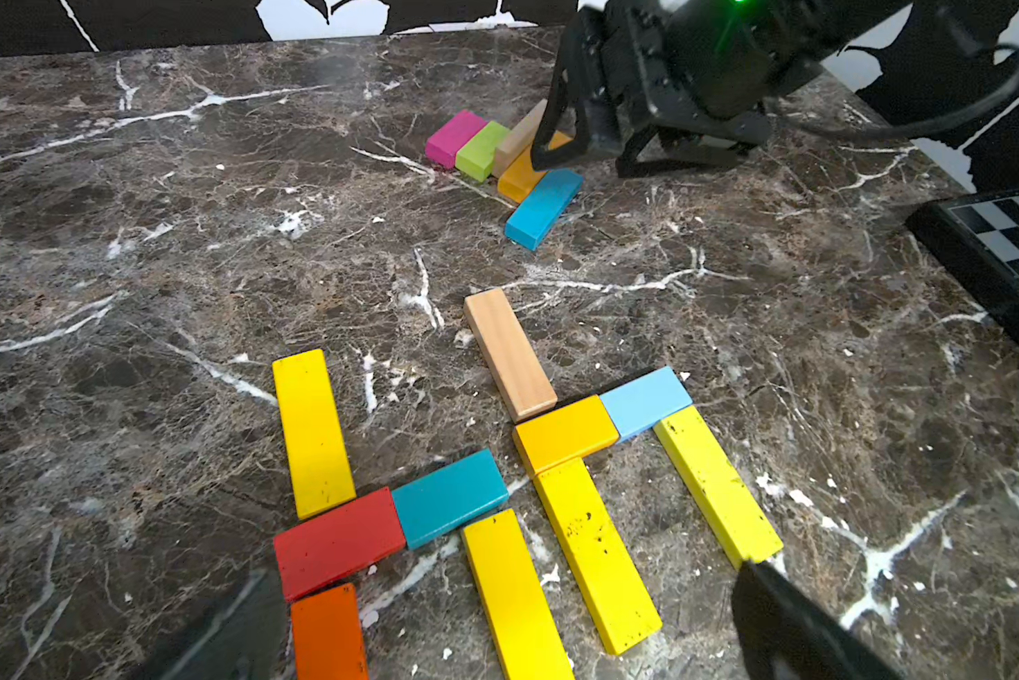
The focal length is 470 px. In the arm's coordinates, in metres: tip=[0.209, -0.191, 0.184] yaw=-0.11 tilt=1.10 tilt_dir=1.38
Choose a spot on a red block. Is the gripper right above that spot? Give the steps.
Red block: pixel (338, 541)
Going straight down, the gripper lands at: (447, 639)
Offset right in the picture ≈ -0.059 m
Offset up in the picture ≈ 0.038 m
Picture right, in the arm's axes = (cos(yaw), sin(yaw)) = (cos(-0.11), sin(-0.11)) = (0.994, -0.110)
Picture up, in the arm's axes = (-sin(yaw), cos(yaw)) = (0.110, 0.994)
Move = offset right · picture right + offset up · picture up = -0.059 · (0.994, -0.110) + 0.038 · (0.110, 0.994) = (-0.054, 0.044) m
Goal = tip + move = (0.209, -0.191) + (-0.054, 0.044) = (0.155, -0.147) m
Distance to move = √((-0.054)² + 0.044²) = 0.070 m
Lined up (within 0.02 m)? 0.070 ≥ 0.02, so no
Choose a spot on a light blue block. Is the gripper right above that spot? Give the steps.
Light blue block: pixel (645, 399)
Going straight down, the gripper lands at: (447, 639)
Offset right in the picture ≈ 0.121 m
Offset up in the picture ≈ 0.125 m
Picture right, in the arm's axes = (cos(yaw), sin(yaw)) = (cos(-0.11), sin(-0.11)) = (0.994, -0.110)
Picture up, in the arm's axes = (-sin(yaw), cos(yaw)) = (0.110, 0.994)
Move = offset right · picture right + offset up · picture up = 0.121 · (0.994, -0.110) + 0.125 · (0.110, 0.994) = (0.134, 0.111) m
Goal = tip + move = (0.209, -0.191) + (0.134, 0.111) = (0.343, -0.080) m
Distance to move = √(0.134² + 0.111²) = 0.174 m
Lined up (within 0.02 m)? 0.174 ≥ 0.02, so no
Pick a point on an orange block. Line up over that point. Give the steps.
Orange block: pixel (331, 667)
Going straight down, the gripper lands at: (447, 639)
Offset right in the picture ≈ -0.052 m
Offset up in the picture ≈ -0.011 m
Picture right, in the arm's axes = (cos(yaw), sin(yaw)) = (cos(-0.11), sin(-0.11)) = (0.994, -0.110)
Picture up, in the arm's axes = (-sin(yaw), cos(yaw)) = (0.110, 0.994)
Move = offset right · picture right + offset up · picture up = -0.052 · (0.994, -0.110) + (-0.011) · (0.110, 0.994) = (-0.053, -0.005) m
Goal = tip + move = (0.209, -0.191) + (-0.053, -0.005) = (0.156, -0.196) m
Distance to move = √((-0.053)² + (-0.005)²) = 0.053 m
Lined up before moving (within 0.02 m)? 0.053 ≥ 0.02, so no
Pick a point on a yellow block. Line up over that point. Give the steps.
Yellow block: pixel (311, 433)
Going straight down, the gripper lands at: (447, 639)
Offset right in the picture ≈ -0.083 m
Offset up in the picture ≈ 0.090 m
Picture right, in the arm's axes = (cos(yaw), sin(yaw)) = (cos(-0.11), sin(-0.11)) = (0.994, -0.110)
Picture up, in the arm's axes = (-sin(yaw), cos(yaw)) = (0.110, 0.994)
Move = offset right · picture right + offset up · picture up = -0.083 · (0.994, -0.110) + 0.090 · (0.110, 0.994) = (-0.073, 0.099) m
Goal = tip + move = (0.209, -0.191) + (-0.073, 0.099) = (0.136, -0.092) m
Distance to move = √((-0.073)² + 0.099²) = 0.123 m
Lined up before moving (within 0.02 m)? 0.123 ≥ 0.02, so no
